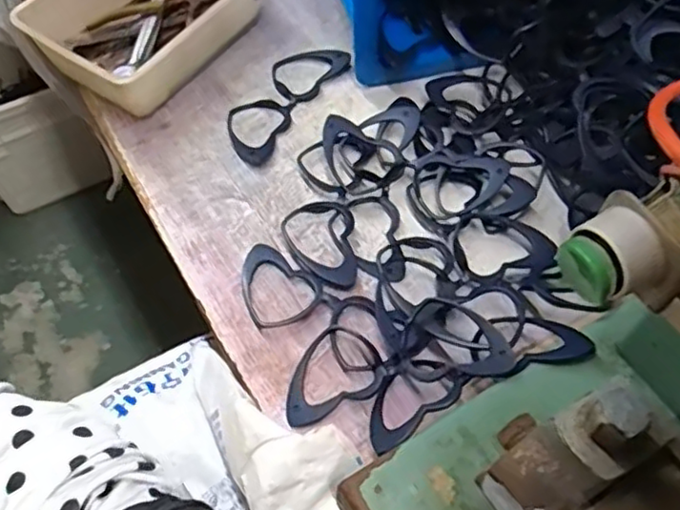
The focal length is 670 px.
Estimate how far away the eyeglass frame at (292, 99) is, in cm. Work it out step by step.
Opposite edges: (342, 50), (242, 161)
Physical size ≈ 13.6 cm
Apparent size = √((342 − 242)² + (161 − 50)²) = 149 px
Distance = focal length × physical size ÷ apparent size = 670 × 13.6 ÷ 149 = 61.2 cm
